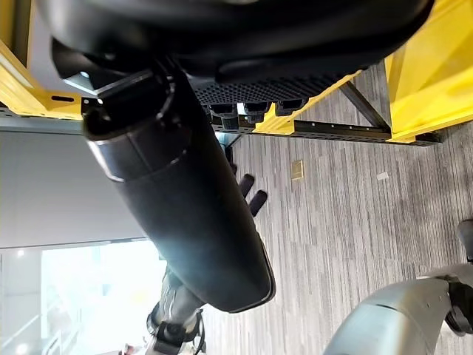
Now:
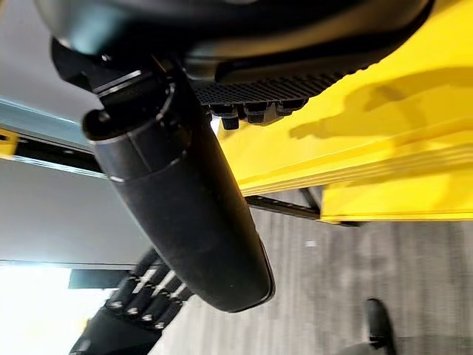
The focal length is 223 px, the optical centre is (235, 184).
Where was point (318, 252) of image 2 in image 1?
[393, 183]
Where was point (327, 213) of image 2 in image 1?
[400, 128]
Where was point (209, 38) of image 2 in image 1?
on the gripper
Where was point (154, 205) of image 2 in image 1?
on the gripper
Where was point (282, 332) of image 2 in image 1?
[361, 271]
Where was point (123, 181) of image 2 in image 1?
on the gripper
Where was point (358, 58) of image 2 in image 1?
on the gripper
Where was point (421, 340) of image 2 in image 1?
out of view
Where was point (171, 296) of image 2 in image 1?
hidden
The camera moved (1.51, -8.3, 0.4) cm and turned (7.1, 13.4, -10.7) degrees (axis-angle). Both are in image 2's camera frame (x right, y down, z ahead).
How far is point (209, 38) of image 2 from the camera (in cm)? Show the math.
Same point in image 1: it moves with the camera, so can't triangulate
Depth by eye ≈ 4.3 cm
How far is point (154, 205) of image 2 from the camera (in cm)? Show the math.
Same point in image 1: it moves with the camera, so can't triangulate
Depth by eye ≈ 5.7 cm
